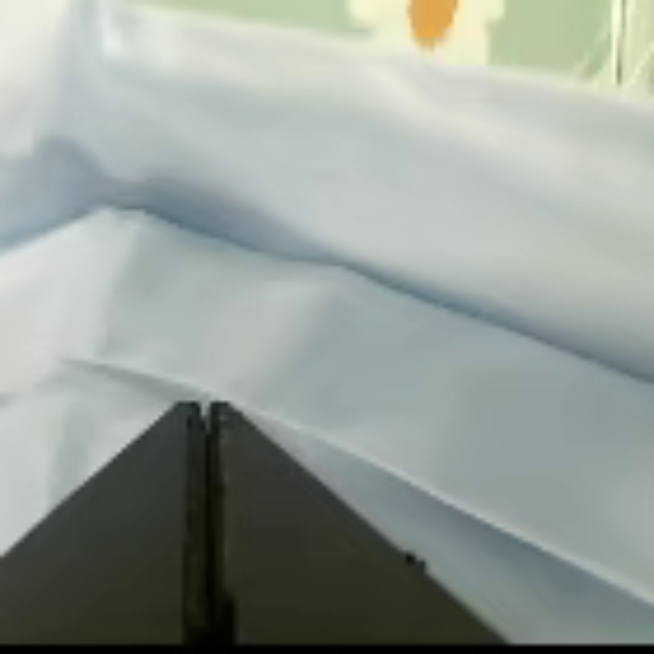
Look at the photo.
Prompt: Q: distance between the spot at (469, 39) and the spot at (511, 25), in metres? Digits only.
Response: 0.040

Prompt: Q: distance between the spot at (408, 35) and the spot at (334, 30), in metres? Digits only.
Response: 0.051

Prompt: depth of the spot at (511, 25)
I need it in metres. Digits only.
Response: 0.469

